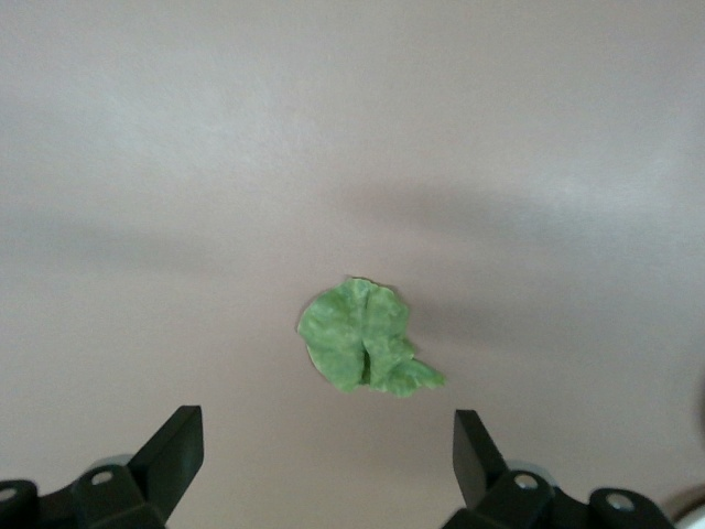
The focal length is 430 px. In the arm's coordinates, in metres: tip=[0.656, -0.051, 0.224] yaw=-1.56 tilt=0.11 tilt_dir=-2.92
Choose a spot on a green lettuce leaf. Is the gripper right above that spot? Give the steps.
Green lettuce leaf: pixel (354, 325)
Spot straight below the gripper: (338, 292)
Gap right in the image ≈ 0.013 m
Gap up in the image ≈ -0.029 m
Image right, in the arm's axes = (cos(yaw), sin(yaw)) = (cos(-1.56), sin(-1.56)) = (0.011, -1.000)
Image up, in the arm's axes = (-sin(yaw), cos(yaw)) = (1.000, 0.011)
Move = gap right × image right + gap up × image up = 0.013 × (0.011, -1.000) + (-0.029) × (1.000, 0.011) = (-0.029, -0.013) m
Goal = tip + move = (0.656, -0.051) + (-0.029, -0.013) = (0.627, -0.064) m
Distance to move = √((-0.029)² + (-0.013)²) = 0.032 m
Lined up (within 0.02 m)? 0.032 ≥ 0.02, so no
